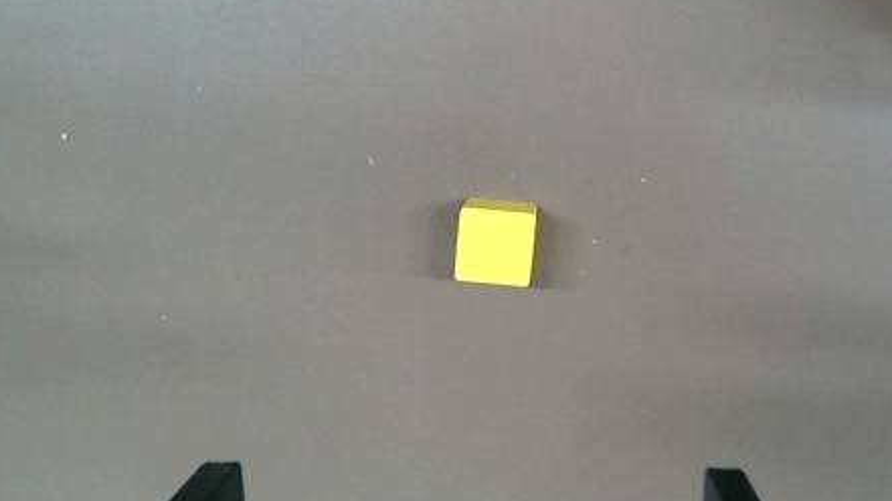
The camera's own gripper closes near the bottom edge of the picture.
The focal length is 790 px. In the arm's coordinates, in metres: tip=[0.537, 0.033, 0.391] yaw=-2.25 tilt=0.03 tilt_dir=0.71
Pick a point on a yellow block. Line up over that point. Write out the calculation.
Yellow block: pixel (496, 243)
Where the gripper would land: (529, 237)
Error right in the picture ≈ -0.021 m
Error up in the picture ≈ -0.004 m
Picture right, in the arm's axes = (cos(yaw), sin(yaw)) = (cos(-2.25), sin(-2.25)) = (-0.628, -0.778)
Picture up, in the arm's axes = (-sin(yaw), cos(yaw)) = (0.778, -0.628)
Move = error right × picture right + error up × picture up = -0.021 × (-0.628, -0.778) + (-0.004) × (0.778, -0.628) = (0.010, 0.019) m
New position = tip + move = (0.537, 0.033) + (0.010, 0.019) = (0.547, 0.052) m
Length of the move = √(0.010² + 0.019²) = 0.021 m
Already lined up (within 0.02 m)? 0.021 ≥ 0.02, so no
